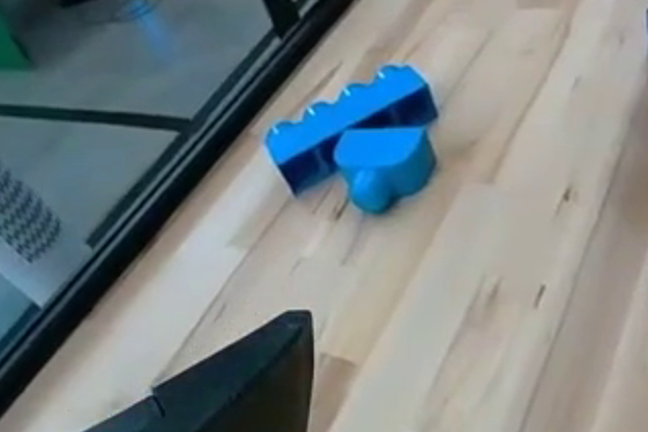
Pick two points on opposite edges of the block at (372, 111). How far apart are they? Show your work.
Real size ≈ 12.6 cm
Edge pixels: (275, 164), (426, 83)
Apparent size = √((426 − 275)² + (164 − 83)²) = 171 px
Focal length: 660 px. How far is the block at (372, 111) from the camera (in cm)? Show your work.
Depth = focal length × real size / apparent size = 660 × 12.6 / 171 = 48.6 cm
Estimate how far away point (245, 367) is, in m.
0.08
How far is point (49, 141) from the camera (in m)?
2.44
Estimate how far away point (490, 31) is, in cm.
57.3
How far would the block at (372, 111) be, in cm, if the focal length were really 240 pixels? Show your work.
Depth = focal length × real size / apparent size = 240 × 12.6 / 171 = 17.7 cm
